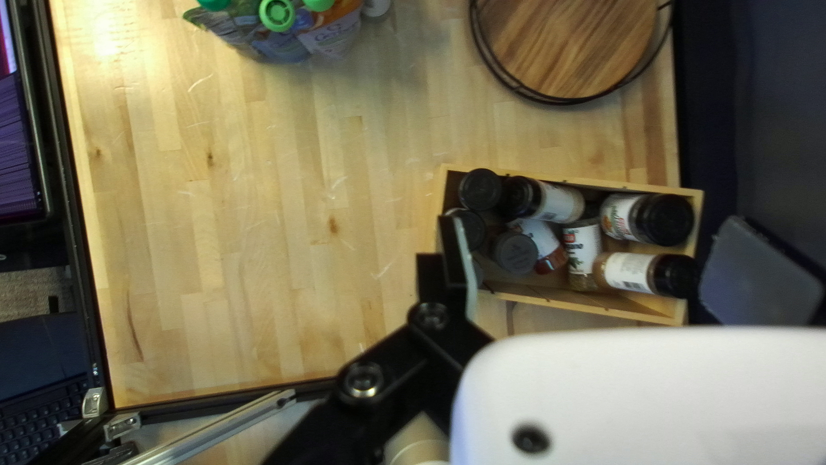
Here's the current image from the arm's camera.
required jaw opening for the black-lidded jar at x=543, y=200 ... 0.042 m
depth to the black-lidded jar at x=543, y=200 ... 0.480 m
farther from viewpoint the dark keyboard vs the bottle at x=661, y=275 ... the dark keyboard
